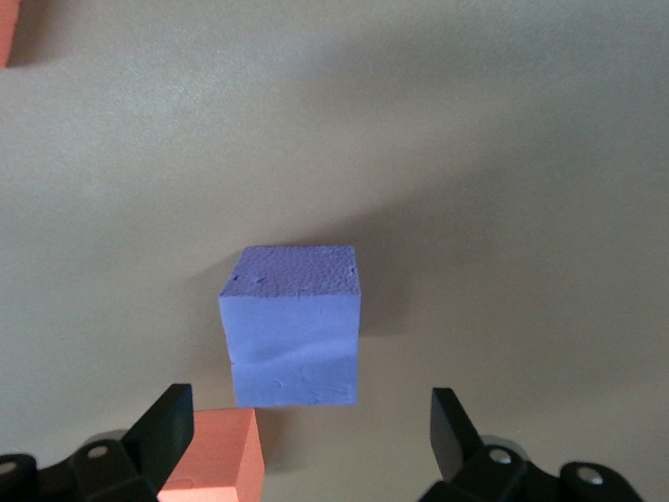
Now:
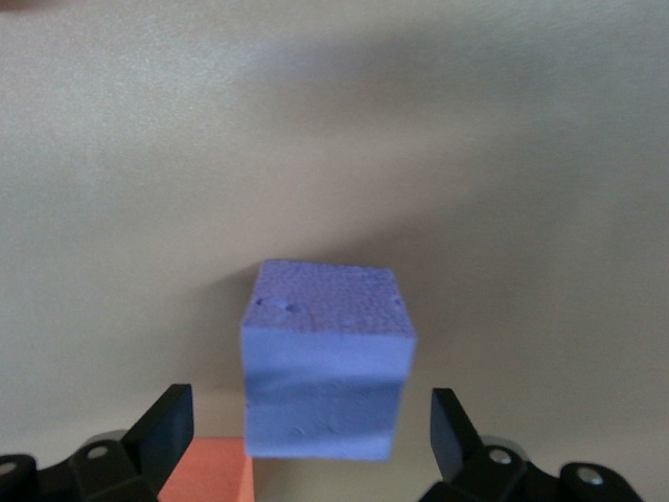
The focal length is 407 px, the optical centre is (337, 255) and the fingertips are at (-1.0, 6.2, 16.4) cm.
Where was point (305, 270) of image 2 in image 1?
[278, 252]
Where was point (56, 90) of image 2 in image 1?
[62, 124]
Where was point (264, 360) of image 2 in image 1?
[241, 323]
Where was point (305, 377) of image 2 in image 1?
[275, 335]
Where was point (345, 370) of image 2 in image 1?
[307, 326]
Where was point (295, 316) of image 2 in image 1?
[263, 286]
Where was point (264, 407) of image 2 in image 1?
[246, 363]
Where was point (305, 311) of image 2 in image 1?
[272, 282]
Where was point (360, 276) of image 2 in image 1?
[324, 253]
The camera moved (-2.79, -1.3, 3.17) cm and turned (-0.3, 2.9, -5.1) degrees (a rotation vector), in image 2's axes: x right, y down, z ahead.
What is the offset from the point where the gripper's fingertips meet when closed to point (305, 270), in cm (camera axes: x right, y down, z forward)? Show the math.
In image 1: (278, 252)
Lens distortion: small
With the camera's turn undone = (278, 252) rotated by (0.3, -2.9, 5.1) degrees = (257, 244)
Parallax in x = 257 - 305 = -48 px
Pixels from centre = 257 - 337 = -80 px
Depth = (focal length * move right - pixels from centre * move ahead) / parallax = (407 * (-2.79) - (-80) * 3.17) / (-48) = (-1135.53 - (-253.6)) / (-48) = -881.93 / (-48) = 18.4 cm
Right of the camera = (x - centre x) * depth / focal length = (305 - 337) * 18.4 / 407 = -1.4 cm
Down from the camera = (y - centre y) * depth / focal length = (270 - 255) * 18.4 / 407 = 0.7 cm
From the fingertips = (right, down, depth) - fingertips = (-1.4, 0.7, 18.4) - (-1.0, 6.2, 16.4) = (-0.4, -5.5, 2.0) cm
Is that point where the fingertips would close? no
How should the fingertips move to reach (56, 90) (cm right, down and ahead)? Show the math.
In image 1: (62, 124)
Lens distortion: small, but the parallax is too slight for a reliable depth
Depth ~ 15.9 cm
Right of the camera = (x - centre x) * depth / focal length = (56 - 337) * 15.9 / 407 = -11.0 cm
Down from the camera = (y - centre y) * depth / focal length = (90 - 255) * 15.9 / 407 = -6.4 cm
From the fingertips = (right, down, depth) - fingertips = (-11.0, -6.4, 15.9) - (-1.0, 6.2, 16.4) = (-10.0, -12.6, -0.5) cm
Is that point where the fingertips would close? no
